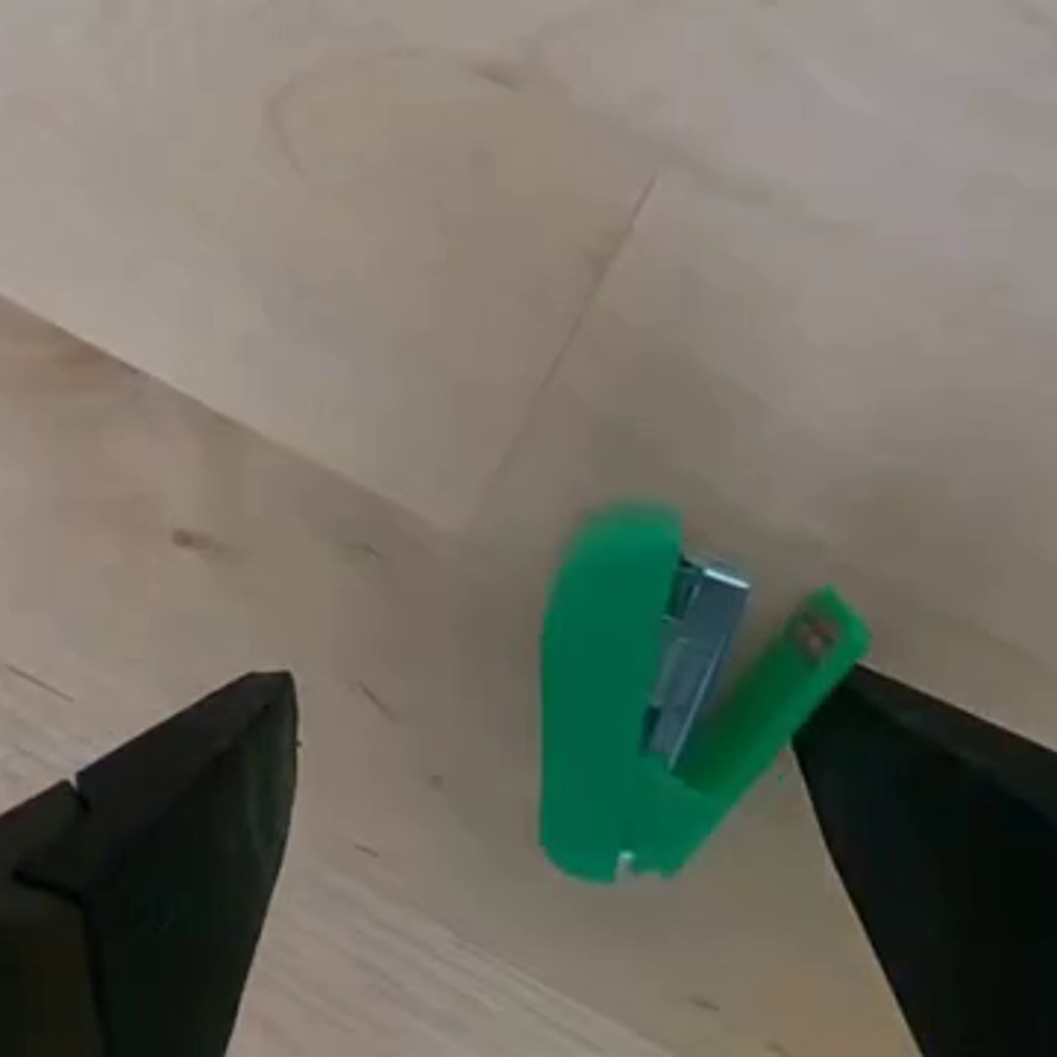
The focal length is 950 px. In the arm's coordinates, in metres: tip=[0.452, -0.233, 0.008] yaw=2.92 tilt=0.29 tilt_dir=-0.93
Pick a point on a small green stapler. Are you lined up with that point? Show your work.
Small green stapler: at (641, 720)
Going straight down, the gripper lands at: (546, 699)
Offset right in the image ≈ 0.011 m
Offset up in the image ≈ -0.001 m
Image right, in the arm's axes = (cos(yaw), sin(yaw)) = (cos(2.92), sin(2.92)) = (-0.976, 0.220)
Image up, in the arm's axes = (-sin(yaw), cos(yaw)) = (-0.220, -0.976)
Move = offset right × image right + offset up × image up = 0.011 × (-0.976, 0.220) + (-0.001) × (-0.220, -0.976) = (-0.011, 0.003) m
Goal = tip + move = (0.452, -0.233) + (-0.011, 0.003) = (0.441, -0.230) m
Length of the move = √((-0.011)² + 0.003²) = 0.011 m
Lined up (within 0.02 m)? 0.011 < 0.02, so yes
